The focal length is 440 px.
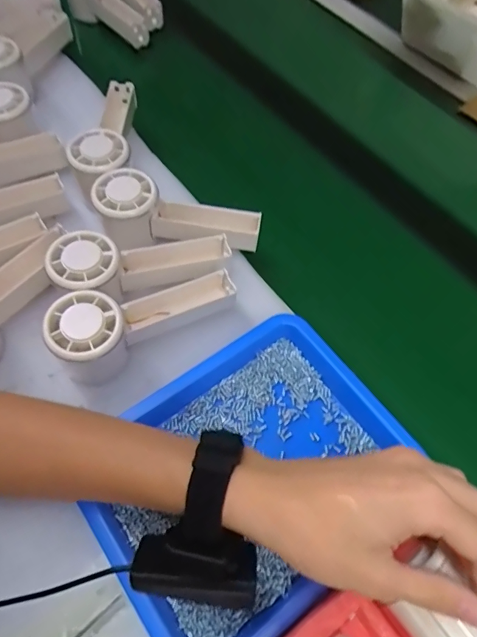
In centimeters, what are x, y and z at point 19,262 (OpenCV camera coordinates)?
(-18.3, -4.7, 37.1)

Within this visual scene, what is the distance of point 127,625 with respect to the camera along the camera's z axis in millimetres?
287

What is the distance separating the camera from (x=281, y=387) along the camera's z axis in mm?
372

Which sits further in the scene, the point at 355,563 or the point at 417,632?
the point at 417,632

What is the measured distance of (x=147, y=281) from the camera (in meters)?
0.391

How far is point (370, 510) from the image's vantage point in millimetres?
220

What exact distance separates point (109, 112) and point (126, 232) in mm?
155

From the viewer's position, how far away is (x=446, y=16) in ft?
1.865

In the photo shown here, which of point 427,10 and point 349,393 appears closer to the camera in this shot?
point 349,393

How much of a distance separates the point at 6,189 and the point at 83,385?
0.198 meters

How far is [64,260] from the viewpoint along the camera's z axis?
0.355 metres

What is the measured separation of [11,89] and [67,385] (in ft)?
1.022

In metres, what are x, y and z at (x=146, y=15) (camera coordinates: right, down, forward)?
(-0.118, -0.391, 0.574)

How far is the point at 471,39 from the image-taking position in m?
0.555

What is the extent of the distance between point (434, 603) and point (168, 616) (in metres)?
0.164

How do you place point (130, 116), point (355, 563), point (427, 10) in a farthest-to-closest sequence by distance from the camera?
point (427, 10) → point (130, 116) → point (355, 563)

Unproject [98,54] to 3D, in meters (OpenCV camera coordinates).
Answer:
(-0.218, -0.412, 0.694)

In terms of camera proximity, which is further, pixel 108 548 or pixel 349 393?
pixel 349 393

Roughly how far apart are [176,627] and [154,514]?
0.229 feet

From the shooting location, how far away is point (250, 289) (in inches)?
16.83

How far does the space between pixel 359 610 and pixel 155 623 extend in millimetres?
125

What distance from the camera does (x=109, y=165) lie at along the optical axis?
0.403 metres

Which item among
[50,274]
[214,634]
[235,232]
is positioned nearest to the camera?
[214,634]
